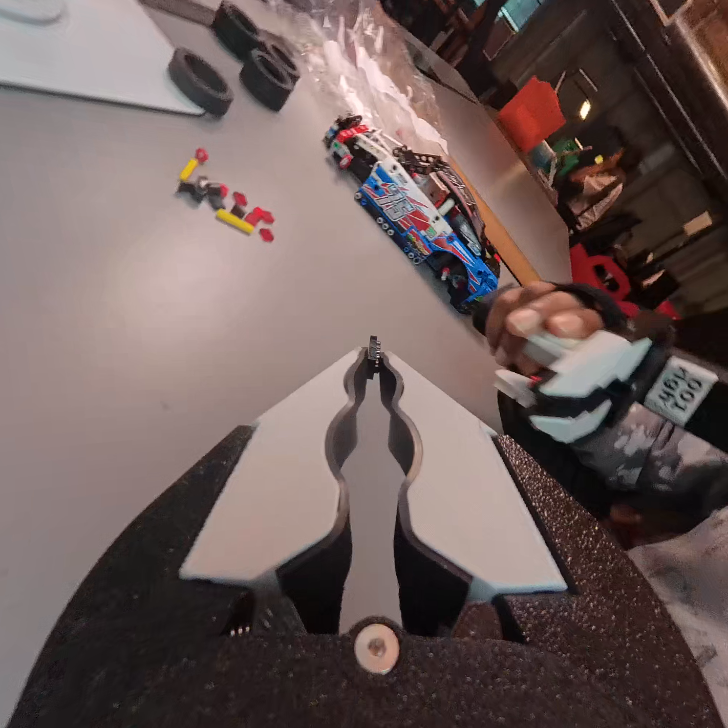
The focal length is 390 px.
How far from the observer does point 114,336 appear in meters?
0.173

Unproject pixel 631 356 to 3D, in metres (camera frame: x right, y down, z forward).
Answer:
(0.150, -0.002, 0.216)

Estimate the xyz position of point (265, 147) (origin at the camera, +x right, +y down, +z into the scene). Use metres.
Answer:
(-0.081, -0.176, 0.346)

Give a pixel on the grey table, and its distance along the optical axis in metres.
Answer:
(56, 332), 0.159 metres

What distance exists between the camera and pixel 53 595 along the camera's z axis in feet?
0.383

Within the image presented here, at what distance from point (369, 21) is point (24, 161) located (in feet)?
1.744

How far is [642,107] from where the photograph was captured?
503.0 centimetres

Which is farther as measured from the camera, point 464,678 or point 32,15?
point 32,15

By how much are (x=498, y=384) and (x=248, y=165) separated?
246 mm

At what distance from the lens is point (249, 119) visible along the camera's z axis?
35.3cm

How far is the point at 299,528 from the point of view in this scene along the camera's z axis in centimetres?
7.0

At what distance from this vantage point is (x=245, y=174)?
0.305 meters

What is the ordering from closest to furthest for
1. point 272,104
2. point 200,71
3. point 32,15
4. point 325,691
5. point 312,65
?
point 325,691 → point 32,15 → point 200,71 → point 272,104 → point 312,65

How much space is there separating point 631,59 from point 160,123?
6.655 metres

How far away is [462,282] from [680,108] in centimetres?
650.4

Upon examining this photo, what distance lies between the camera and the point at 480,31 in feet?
9.054

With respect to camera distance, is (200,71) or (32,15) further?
(200,71)

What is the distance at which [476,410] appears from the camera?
361 millimetres
